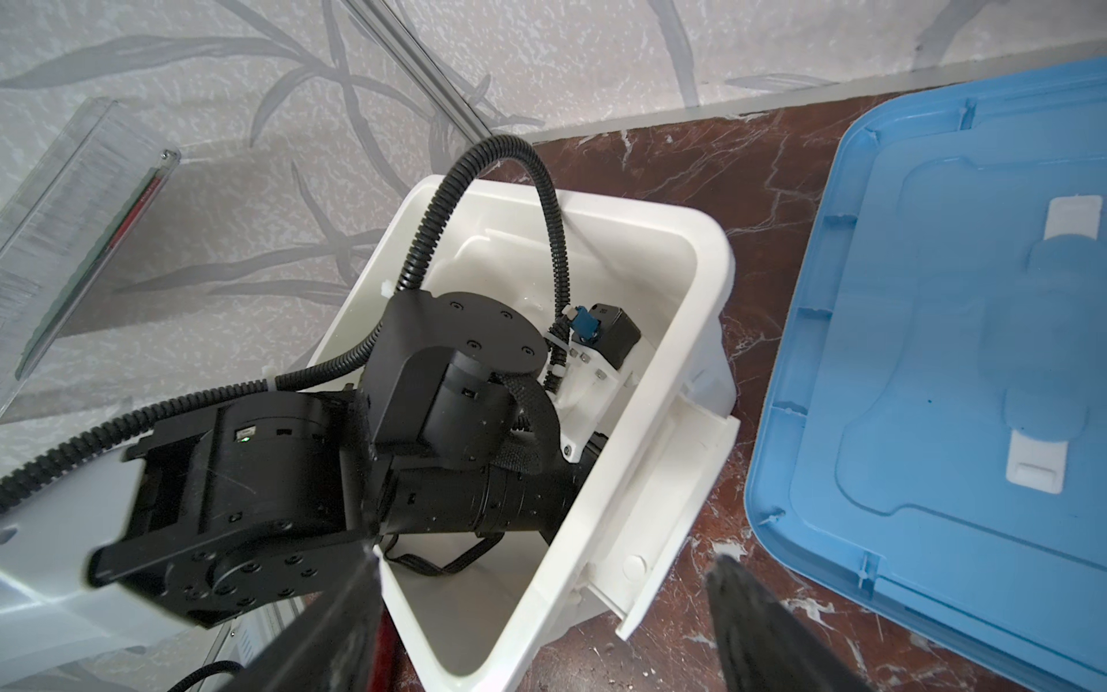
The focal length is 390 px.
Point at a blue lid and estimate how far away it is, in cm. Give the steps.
Position in the image: (928, 484)
Opposite edges: (926, 92), (926, 636)
Size in pixels = 636 - 92 = 544 px
Actual size ≈ 34.0 cm
Depth = focal length * actual size / size in pixels = 390 * 34.0 / 544 = 24.4 cm
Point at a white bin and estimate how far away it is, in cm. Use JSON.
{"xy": [651, 260], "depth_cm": 22.3}
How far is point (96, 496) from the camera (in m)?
0.148
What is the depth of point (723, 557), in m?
0.089
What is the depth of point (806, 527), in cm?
24.9
